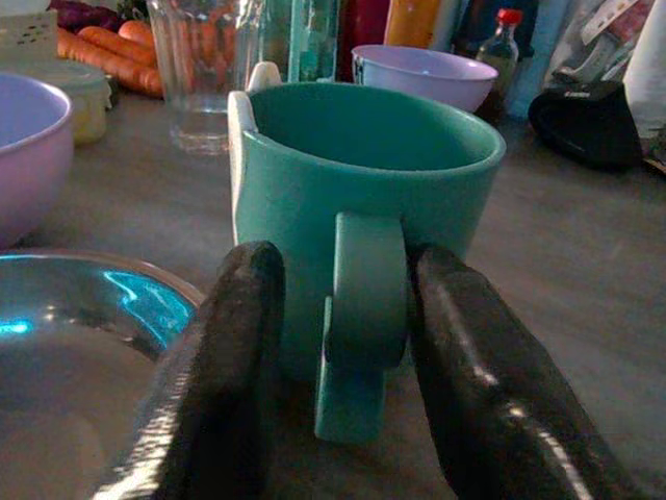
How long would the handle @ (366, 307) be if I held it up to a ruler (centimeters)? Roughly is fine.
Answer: 5 cm.
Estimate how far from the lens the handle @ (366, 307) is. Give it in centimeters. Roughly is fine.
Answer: Around 8 cm.
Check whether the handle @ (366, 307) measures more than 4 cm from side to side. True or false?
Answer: False.
